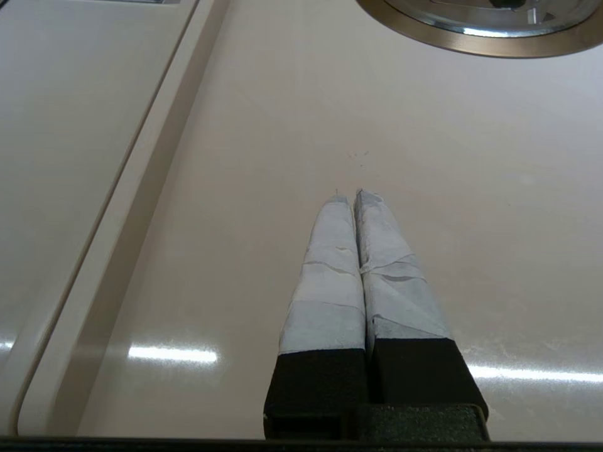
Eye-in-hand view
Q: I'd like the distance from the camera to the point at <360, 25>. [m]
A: About 0.430 m.
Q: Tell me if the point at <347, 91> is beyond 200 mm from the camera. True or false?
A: True.
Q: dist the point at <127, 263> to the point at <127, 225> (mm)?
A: Somewhere around 24 mm.
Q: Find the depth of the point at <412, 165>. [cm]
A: The depth is 30.5 cm.
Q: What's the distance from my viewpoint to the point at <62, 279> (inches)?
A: About 9.1 in.
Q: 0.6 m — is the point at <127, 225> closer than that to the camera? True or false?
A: True.
